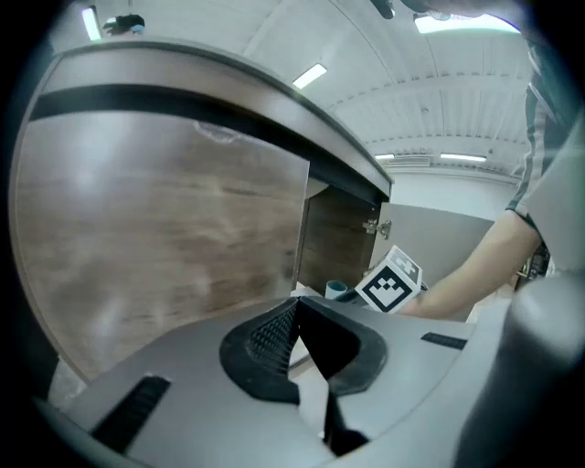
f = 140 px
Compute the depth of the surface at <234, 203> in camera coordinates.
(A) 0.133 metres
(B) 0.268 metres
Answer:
(A)
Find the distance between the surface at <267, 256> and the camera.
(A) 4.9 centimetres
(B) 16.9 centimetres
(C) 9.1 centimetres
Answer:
(B)
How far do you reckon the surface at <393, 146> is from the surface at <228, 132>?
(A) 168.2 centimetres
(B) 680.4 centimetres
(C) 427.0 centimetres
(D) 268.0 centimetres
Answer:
(C)
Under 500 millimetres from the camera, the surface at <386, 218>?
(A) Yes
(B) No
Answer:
(A)
